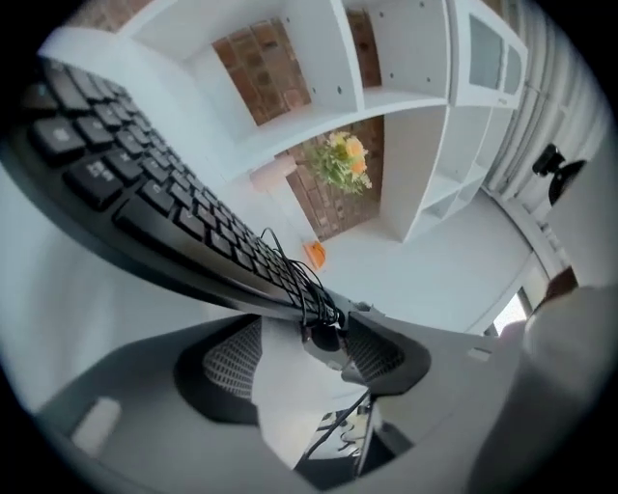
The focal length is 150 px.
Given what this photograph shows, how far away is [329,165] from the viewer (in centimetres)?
30.0

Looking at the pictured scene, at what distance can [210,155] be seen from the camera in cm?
17.0

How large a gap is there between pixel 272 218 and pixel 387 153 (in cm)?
54.1

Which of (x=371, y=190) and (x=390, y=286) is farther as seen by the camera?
(x=371, y=190)

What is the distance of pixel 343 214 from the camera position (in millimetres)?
919

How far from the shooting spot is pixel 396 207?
0.665 metres

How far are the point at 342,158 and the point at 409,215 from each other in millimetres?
493

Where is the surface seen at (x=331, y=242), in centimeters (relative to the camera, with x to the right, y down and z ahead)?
(13.5, -1.6, 91.6)

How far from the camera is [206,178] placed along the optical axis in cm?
15.0

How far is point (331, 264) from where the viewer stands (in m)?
0.850

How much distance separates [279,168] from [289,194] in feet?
0.627

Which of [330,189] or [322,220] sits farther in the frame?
[322,220]

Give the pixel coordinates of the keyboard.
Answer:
[144, 204]

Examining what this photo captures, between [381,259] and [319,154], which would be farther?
[381,259]

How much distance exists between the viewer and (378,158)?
24.86 inches

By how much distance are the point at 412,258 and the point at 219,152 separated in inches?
36.22

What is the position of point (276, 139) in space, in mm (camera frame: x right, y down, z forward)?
(-54, -169, 199)

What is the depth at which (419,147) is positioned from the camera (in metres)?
0.341
